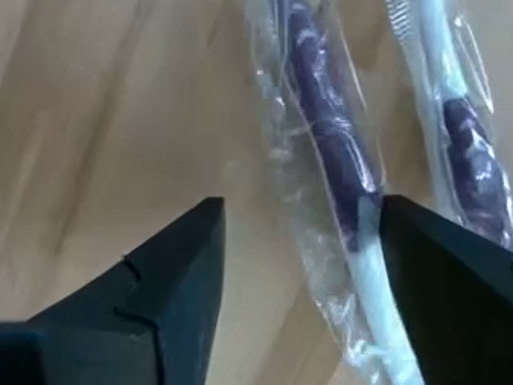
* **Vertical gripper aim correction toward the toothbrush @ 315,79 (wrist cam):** up
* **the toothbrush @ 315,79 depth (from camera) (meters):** 0.11
